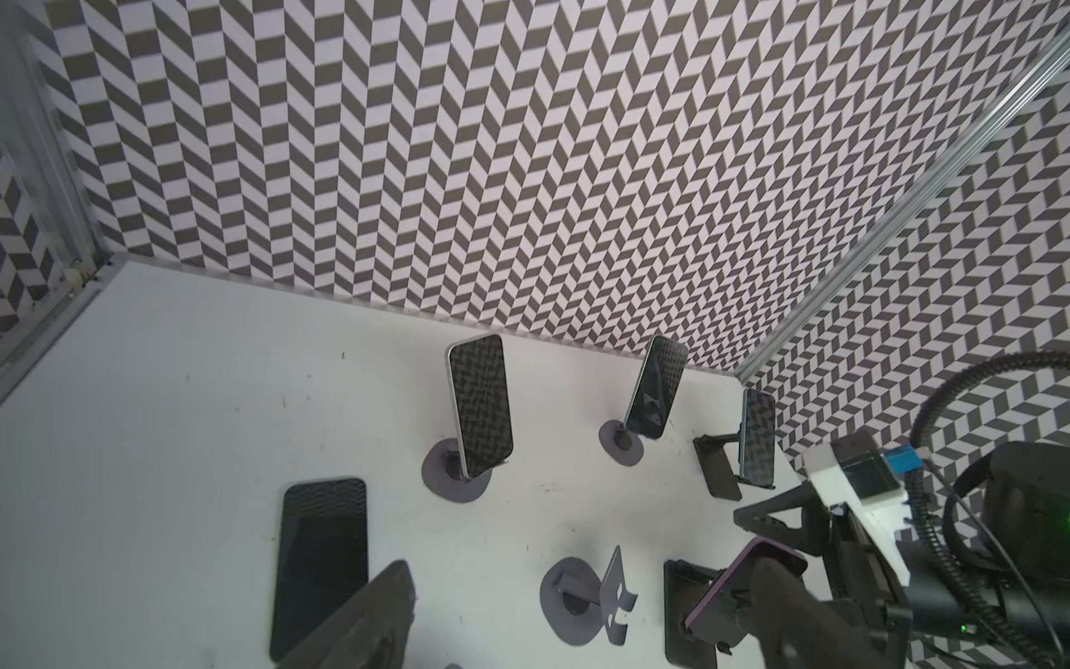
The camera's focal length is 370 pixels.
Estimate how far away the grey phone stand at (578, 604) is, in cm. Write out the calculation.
True span ~ 9.9 cm
Opposite edges: (544, 613), (630, 592)
Span in pixels = sqrt((630 - 544)**2 + (613 - 592)**2) = 89 px
Distance from the camera = focal length * true span / span in pixels = 370 * 9.9 / 89 = 41.2 cm
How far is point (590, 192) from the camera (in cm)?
58.1
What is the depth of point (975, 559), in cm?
25.5
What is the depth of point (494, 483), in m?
0.486
